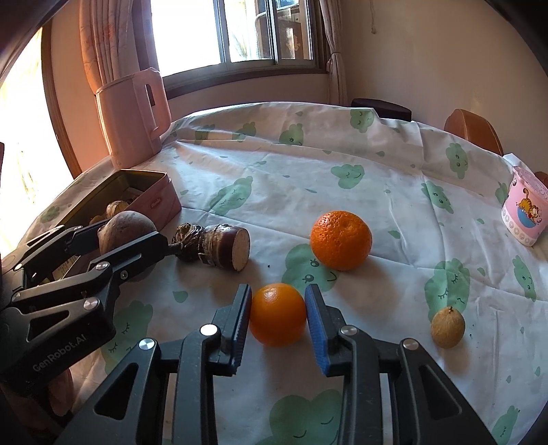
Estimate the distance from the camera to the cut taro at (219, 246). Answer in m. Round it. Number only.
0.14
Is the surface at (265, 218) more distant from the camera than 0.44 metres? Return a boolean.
false
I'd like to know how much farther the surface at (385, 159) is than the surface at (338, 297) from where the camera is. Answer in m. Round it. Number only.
0.13
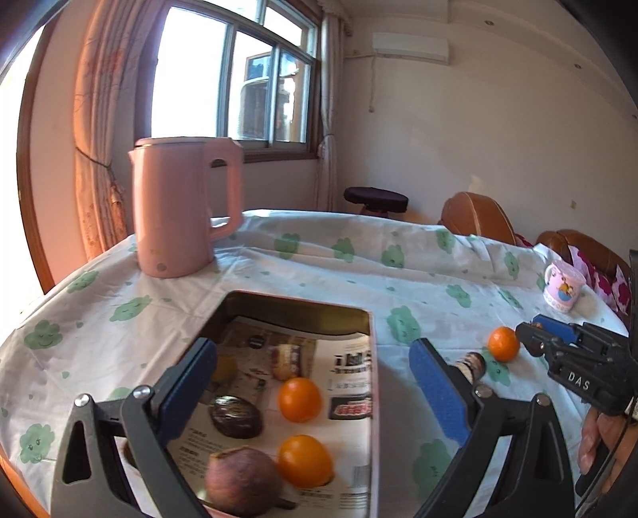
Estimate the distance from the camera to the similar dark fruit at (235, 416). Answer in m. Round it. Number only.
0.14
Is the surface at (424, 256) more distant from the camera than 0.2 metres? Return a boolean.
true
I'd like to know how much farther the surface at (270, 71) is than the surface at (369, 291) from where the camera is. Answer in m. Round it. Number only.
1.03
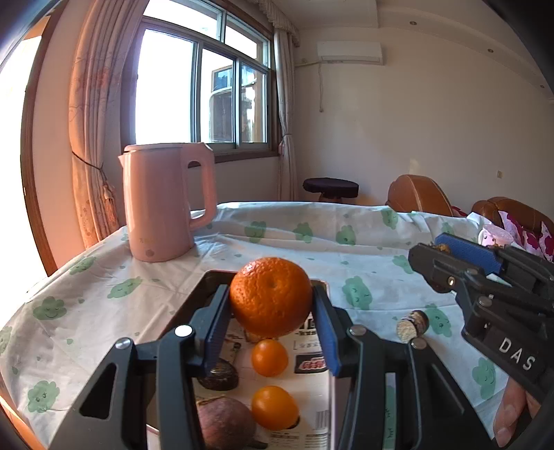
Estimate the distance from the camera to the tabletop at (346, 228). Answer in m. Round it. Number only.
0.43
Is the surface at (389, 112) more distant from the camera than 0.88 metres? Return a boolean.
true
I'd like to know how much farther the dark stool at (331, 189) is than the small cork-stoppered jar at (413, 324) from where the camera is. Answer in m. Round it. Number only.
1.80
